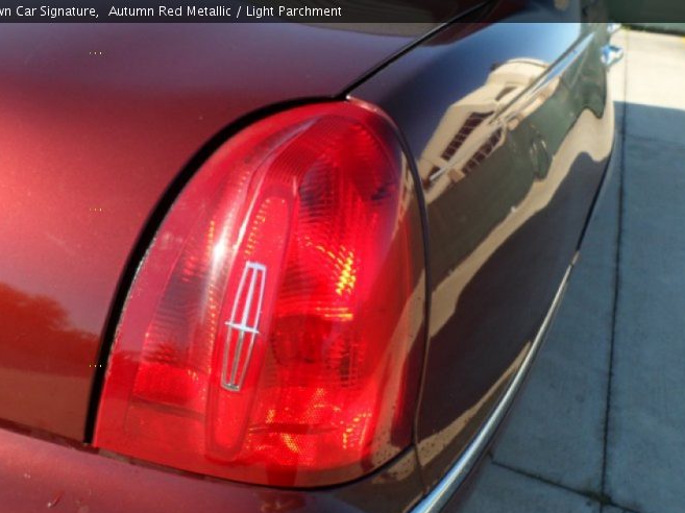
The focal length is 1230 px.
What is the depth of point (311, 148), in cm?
119.9
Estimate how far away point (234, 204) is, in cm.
119.4
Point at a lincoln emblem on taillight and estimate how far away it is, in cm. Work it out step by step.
Pixel: (243, 325)
Edge pixels: (229, 390), (257, 263)
Size in pixels = √((257 - 229)² + (390 - 263)²) = 130 px
Physical size ≈ 12.5 cm
Depth = focal length × physical size / size in pixels = 1230 × 12.5 / 130 = 118.3 cm
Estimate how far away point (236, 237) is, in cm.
119.0
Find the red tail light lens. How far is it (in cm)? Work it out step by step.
Pixel: (276, 309)
Edge pixels: (204, 471), (367, 108)
Size in pixels = √((367 - 204)² + (471 - 108)²) = 398 px
Physical size ≈ 38.9 cm
Depth = focal length × physical size / size in pixels = 1230 × 38.9 / 398 = 120.2 cm
